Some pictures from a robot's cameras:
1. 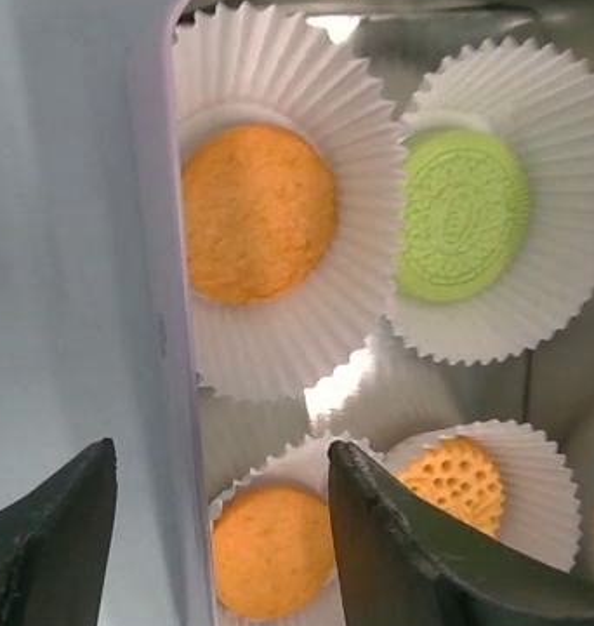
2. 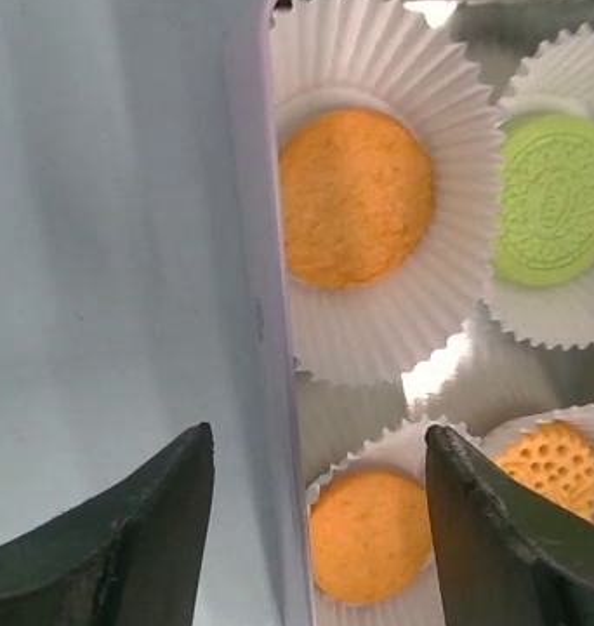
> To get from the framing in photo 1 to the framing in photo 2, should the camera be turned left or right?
left
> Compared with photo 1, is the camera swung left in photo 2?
yes
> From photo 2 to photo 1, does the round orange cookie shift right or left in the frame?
left
